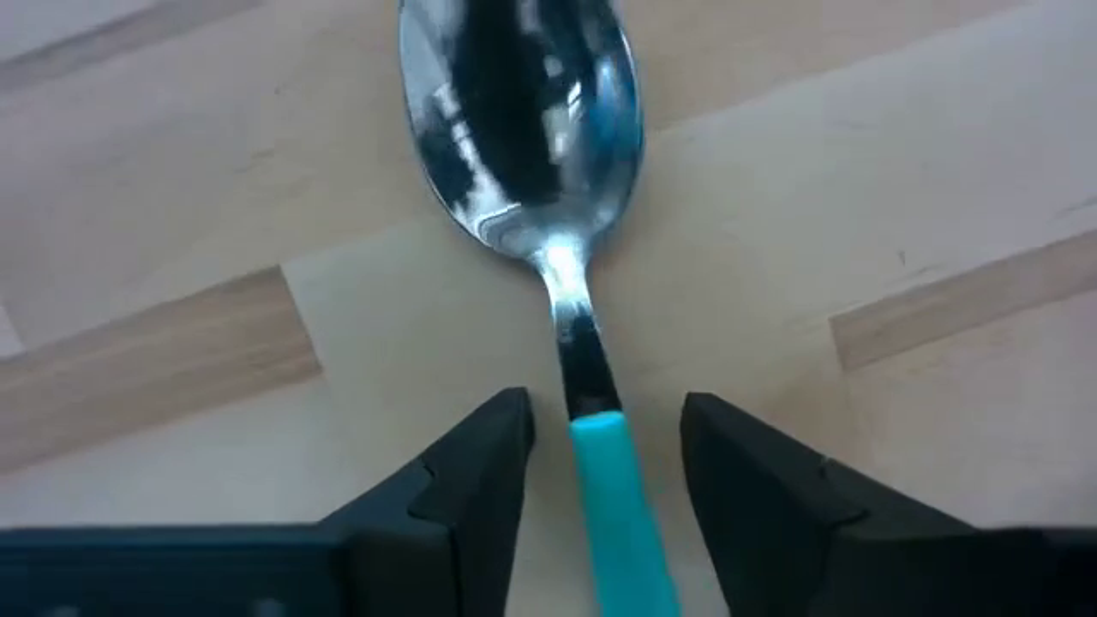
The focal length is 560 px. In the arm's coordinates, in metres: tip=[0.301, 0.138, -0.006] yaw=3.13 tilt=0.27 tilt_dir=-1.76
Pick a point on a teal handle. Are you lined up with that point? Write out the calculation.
Teal handle: at (635, 585)
Spot straight below the gripper: (604, 411)
Error right in the image ~ 0.002 m
Error up in the image ~ -0.024 m
Image right, in the arm's axes = (cos(yaw), sin(yaw)) = (cos(3.13), sin(3.13)) = (-1.000, 0.012)
Image up, in the arm's axes = (-sin(yaw), cos(yaw)) = (-0.012, -1.000)
Move = error right * image right + error up * image up = 0.002 * (-1.000, 0.012) + (-0.024) * (-0.012, -1.000) = (-0.002, 0.024) m
Target = tip + move = (0.301, 0.138) + (-0.002, 0.024) = (0.299, 0.162) m
Length of the move = sqrt((-0.002)**2 + 0.024**2) = 0.024 m
Lined up (within 0.02 m)? 0.024 >= 0.02, so no
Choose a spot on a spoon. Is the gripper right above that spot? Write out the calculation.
Spoon: at (520, 71)
Spot straight below the gripper: (604, 411)
Error right in the image ~ -0.016 m
Error up in the image ~ 0.059 m
Image right, in the arm's axes = (cos(yaw), sin(yaw)) = (cos(3.13), sin(3.13)) = (-1.000, 0.012)
Image up, in the arm's axes = (-sin(yaw), cos(yaw)) = (-0.012, -1.000)
Move = error right * image right + error up * image up = -0.016 * (-1.000, 0.012) + 0.059 * (-0.012, -1.000) = (0.015, -0.059) m
Target = tip + move = (0.301, 0.138) + (0.015, -0.059) = (0.316, 0.079) m
Length of the move = sqrt(0.015**2 + (-0.059)**2) = 0.061 m
Lined up (within 0.02 m)? 0.061 >= 0.02, so no
